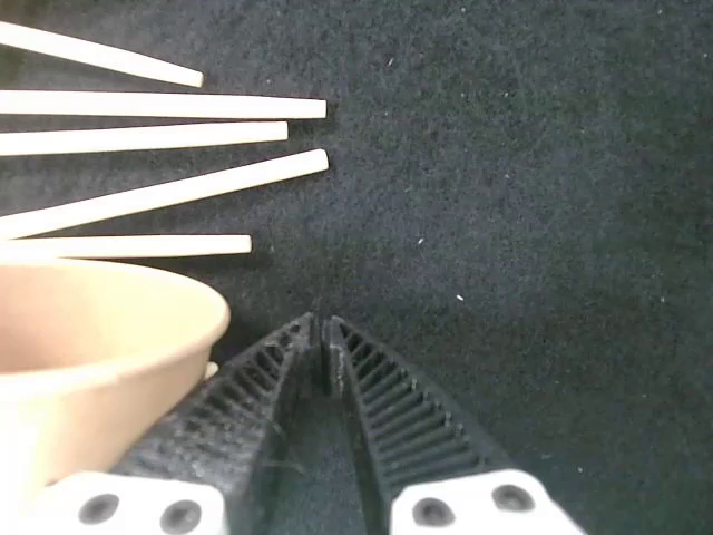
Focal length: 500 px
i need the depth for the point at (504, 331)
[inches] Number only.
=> 6.3
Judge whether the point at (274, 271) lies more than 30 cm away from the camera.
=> no
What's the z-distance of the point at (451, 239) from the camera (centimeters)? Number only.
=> 15.8
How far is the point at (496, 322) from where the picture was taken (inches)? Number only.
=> 6.3
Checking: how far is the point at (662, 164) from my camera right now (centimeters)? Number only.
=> 15.5
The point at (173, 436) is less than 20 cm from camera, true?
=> yes
